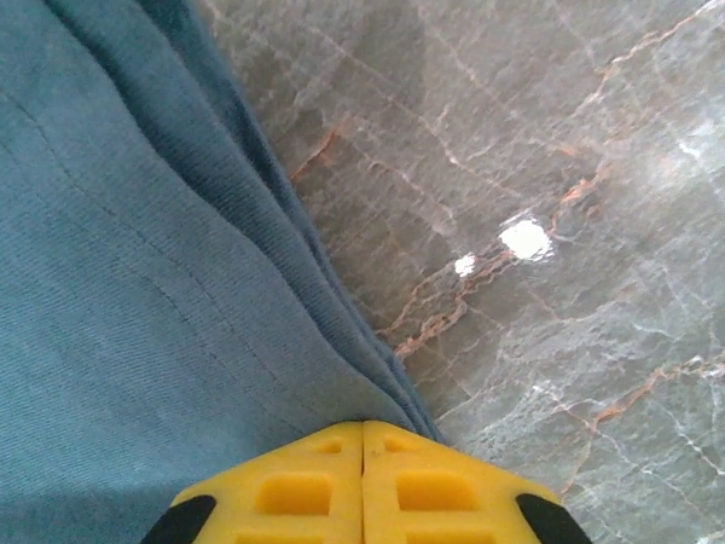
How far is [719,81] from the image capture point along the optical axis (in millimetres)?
78

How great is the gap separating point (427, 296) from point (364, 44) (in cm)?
4.5

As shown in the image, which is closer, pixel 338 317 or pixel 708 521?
pixel 338 317

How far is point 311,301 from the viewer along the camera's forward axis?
2.90 inches

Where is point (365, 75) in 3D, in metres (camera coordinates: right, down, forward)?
(0.000, -0.031, 0.074)

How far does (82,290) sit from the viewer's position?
2.70 inches

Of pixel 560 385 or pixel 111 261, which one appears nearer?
pixel 111 261

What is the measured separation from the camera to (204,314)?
0.231 ft

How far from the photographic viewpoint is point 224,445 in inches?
3.32

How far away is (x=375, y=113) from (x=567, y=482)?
0.095 meters

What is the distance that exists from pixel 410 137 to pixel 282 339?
0.128 feet

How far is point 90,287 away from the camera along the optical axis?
0.068 meters

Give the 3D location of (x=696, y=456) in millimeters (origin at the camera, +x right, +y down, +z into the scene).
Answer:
(79, 43, 111)

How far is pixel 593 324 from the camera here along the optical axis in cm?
9.5

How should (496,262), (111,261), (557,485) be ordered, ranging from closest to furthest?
(111,261) < (496,262) < (557,485)

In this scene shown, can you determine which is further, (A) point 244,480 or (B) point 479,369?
(B) point 479,369

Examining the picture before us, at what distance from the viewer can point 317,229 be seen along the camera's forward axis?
0.083 meters

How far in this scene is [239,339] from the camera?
0.073m

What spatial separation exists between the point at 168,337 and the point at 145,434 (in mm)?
22

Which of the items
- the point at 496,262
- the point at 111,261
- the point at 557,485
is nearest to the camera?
the point at 111,261

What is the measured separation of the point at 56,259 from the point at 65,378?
2.4cm

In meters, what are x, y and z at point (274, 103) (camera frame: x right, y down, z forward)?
(-0.014, -0.027, 0.075)

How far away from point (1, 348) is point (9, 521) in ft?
0.130
